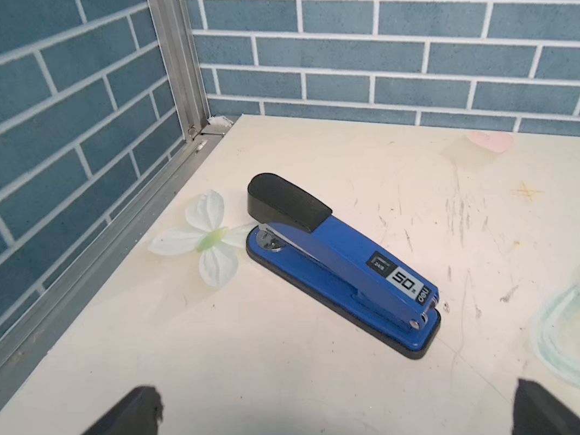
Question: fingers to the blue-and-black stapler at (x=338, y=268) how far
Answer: about 13.5 cm

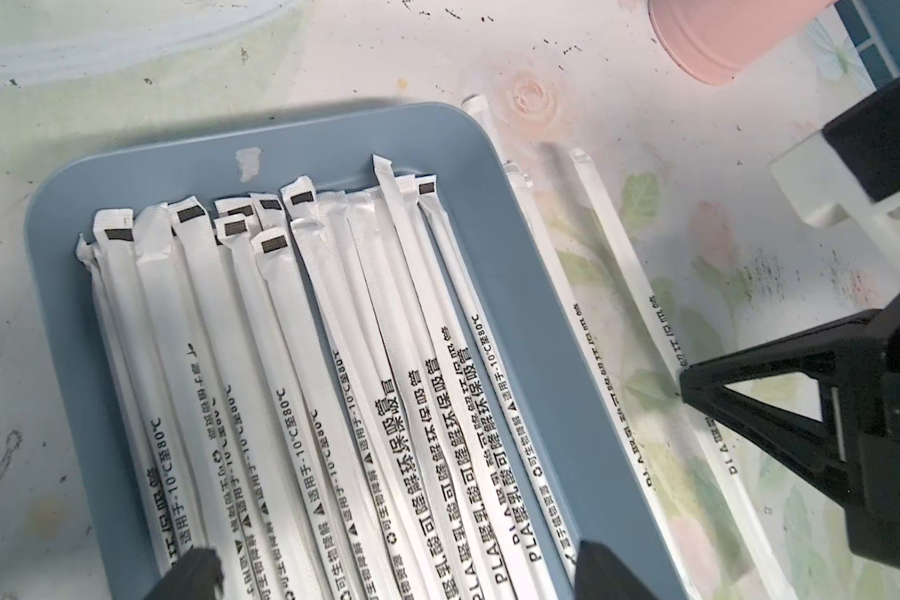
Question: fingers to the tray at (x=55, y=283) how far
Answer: about 14.2 cm

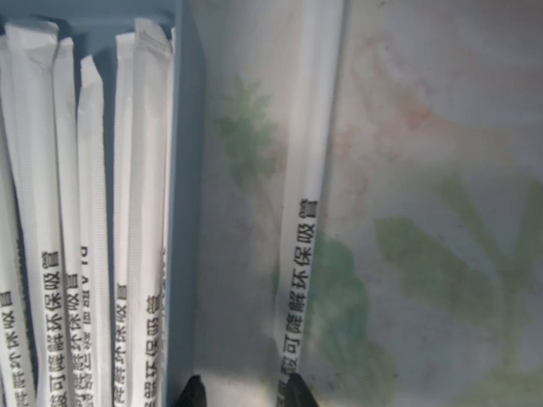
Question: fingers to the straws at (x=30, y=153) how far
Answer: about 10.8 cm

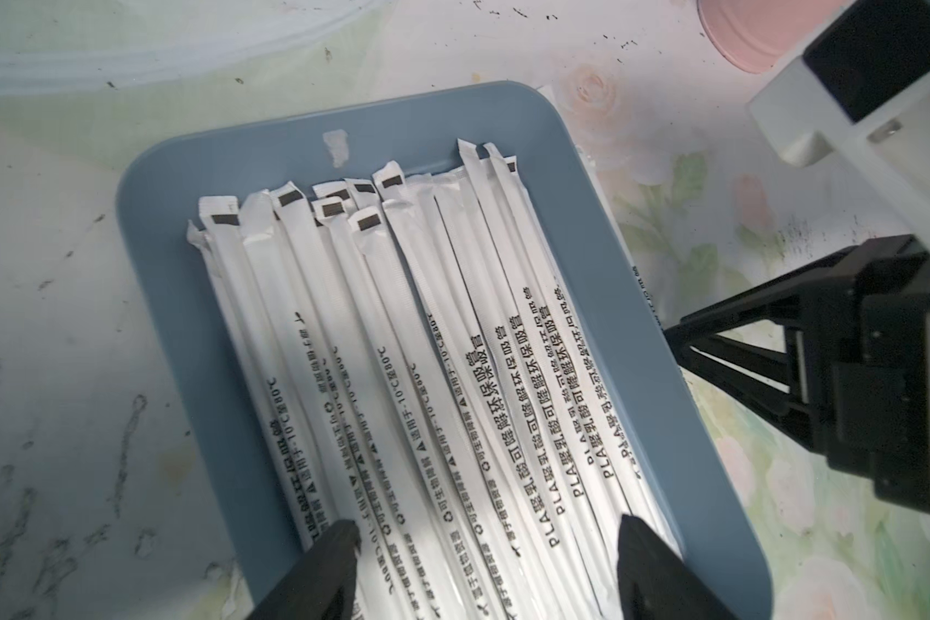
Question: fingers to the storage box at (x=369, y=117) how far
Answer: about 15.3 cm

